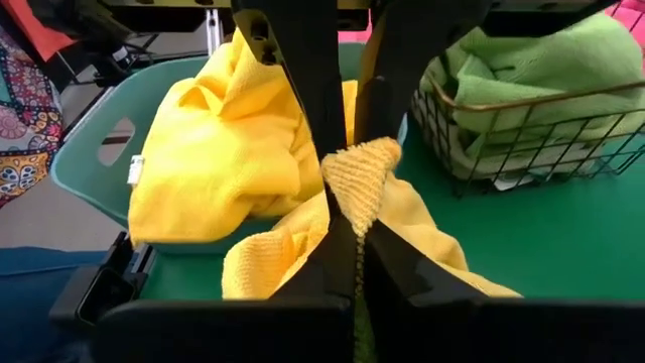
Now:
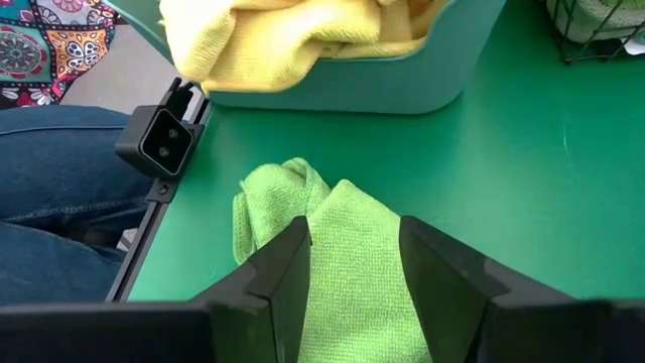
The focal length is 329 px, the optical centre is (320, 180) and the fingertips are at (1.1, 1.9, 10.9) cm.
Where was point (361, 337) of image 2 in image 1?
out of view
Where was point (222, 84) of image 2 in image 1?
[165, 236]
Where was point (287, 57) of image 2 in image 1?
[220, 212]
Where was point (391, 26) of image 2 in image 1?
[310, 178]
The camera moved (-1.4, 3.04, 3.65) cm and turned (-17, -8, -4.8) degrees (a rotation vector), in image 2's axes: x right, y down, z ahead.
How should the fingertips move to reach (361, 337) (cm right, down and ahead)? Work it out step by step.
Match in image 1: out of view, so can't triangulate
Depth by eye ≈ 18.5 cm
Right of the camera = (x − centre x) × depth ÷ focal length = (361 − 320) × 18.5 ÷ 329 = 2.3 cm
Down from the camera = (y − centre y) × depth ÷ focal length = (337 − 180) × 18.5 ÷ 329 = 8.8 cm
Offset = (right, down, depth) − fingertips = (2.3, 8.8, 18.5) − (1.1, 1.9, 10.9) = (1.2, 6.9, 7.6) cm
Between the fingers? no
